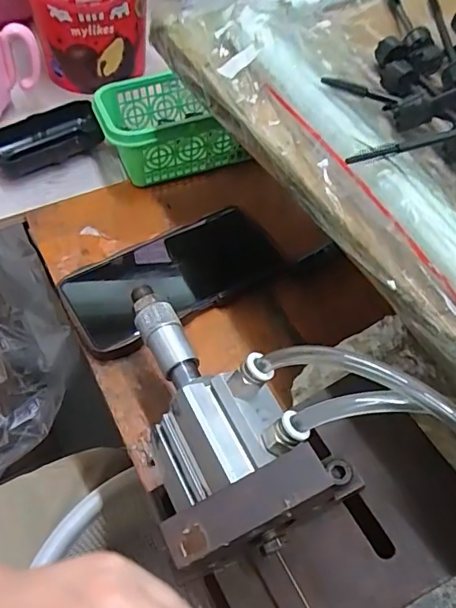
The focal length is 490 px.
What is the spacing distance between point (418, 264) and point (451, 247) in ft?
0.04

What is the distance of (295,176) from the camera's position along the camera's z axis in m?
0.26

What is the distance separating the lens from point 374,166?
0.783 ft

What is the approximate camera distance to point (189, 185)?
462mm

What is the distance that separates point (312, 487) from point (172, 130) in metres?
0.32

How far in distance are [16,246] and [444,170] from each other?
2.234 feet

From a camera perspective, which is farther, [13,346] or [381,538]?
[13,346]

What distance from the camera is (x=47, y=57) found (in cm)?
51.7

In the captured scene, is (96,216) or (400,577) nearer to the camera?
(400,577)

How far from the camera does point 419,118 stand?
10.59 inches

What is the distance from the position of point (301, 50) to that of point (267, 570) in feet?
0.94

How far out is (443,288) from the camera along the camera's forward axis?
0.21 m

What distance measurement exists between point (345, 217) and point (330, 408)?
91mm

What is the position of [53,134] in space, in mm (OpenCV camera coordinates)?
(-170, -160, 480)

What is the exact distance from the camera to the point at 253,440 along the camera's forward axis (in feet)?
0.70

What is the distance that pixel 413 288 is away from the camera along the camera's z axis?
21.6 centimetres

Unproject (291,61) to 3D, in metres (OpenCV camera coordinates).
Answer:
(0.034, -0.134, 0.299)

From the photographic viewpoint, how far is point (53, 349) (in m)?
0.68

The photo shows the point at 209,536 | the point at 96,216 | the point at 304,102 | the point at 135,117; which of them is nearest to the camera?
the point at 209,536

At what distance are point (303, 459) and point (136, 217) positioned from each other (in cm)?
28.9

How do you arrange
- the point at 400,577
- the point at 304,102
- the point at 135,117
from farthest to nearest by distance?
the point at 135,117 > the point at 304,102 > the point at 400,577

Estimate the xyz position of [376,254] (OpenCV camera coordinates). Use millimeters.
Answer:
(65, -20, 229)

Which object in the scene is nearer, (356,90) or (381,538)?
(381,538)
